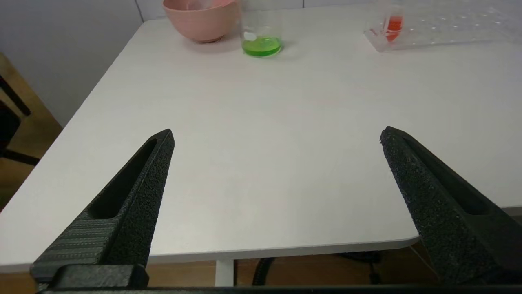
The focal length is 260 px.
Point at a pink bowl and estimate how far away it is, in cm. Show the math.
Location: (204, 25)
Edge pixels: (170, 21), (235, 21)
Span in pixels = 235 - 170 = 65 px
True span ≈ 12.3 cm
Depth = focal length · true span / span in pixels = 260 · 12.3 / 65 = 49.2 cm
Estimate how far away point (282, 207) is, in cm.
25.5
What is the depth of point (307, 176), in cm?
27.9
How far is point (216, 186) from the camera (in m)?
0.28
